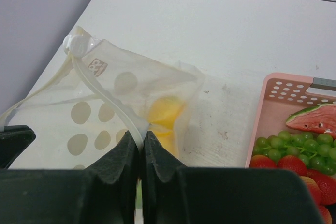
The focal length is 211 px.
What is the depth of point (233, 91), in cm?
42.7
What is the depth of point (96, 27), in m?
0.611
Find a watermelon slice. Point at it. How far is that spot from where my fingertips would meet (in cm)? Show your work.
Where the fingertips would meet: at (139, 133), depth ≈ 14.9 cm
Watermelon slice: at (321, 119), depth ≈ 33.0 cm
Forward = object depth - fingertip depth = 33.0 - 14.9 = 18.1 cm
Right of the fingertips ≈ 28.8 cm
Down from the fingertips ≈ 0.0 cm
Straight-line distance = sqrt(forward^2 + right^2 + down^2) = sqrt(18.1^2 + 28.8^2 + 0.0^2) = 34.0 cm
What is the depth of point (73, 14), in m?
0.658
